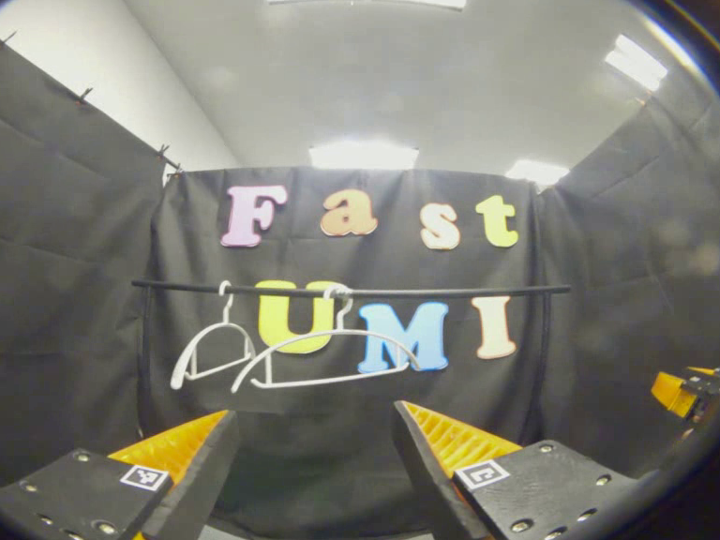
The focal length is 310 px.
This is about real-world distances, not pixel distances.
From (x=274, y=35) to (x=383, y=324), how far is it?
8.688ft

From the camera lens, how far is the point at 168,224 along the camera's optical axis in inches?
49.20

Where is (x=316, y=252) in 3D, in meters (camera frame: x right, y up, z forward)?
(-0.194, 0.088, 1.328)

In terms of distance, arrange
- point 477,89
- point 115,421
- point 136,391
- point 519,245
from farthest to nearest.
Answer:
1. point 477,89
2. point 519,245
3. point 136,391
4. point 115,421

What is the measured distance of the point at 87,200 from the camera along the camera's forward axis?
2.745ft

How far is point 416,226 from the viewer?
4.637 feet

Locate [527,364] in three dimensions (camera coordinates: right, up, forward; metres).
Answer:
(0.789, -0.490, 1.165)

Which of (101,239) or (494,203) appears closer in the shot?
(101,239)

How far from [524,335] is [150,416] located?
1.761 meters

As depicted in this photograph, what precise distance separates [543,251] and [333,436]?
132.4cm

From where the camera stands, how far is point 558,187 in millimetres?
1222

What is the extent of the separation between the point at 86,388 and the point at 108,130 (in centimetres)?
140.2

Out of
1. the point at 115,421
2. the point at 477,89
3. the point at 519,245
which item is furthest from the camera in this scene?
the point at 477,89

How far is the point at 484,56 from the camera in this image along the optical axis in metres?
1.750

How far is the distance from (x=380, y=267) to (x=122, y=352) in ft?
4.055

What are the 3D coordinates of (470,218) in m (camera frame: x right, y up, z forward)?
(0.566, 0.284, 1.427)

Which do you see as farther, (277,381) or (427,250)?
(427,250)

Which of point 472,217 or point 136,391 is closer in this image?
point 136,391

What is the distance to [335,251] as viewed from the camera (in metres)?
1.341

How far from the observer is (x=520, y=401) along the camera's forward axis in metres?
1.087

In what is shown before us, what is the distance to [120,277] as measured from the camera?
1.001 metres

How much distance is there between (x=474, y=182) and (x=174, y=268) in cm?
159.9

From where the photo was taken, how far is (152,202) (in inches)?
49.98
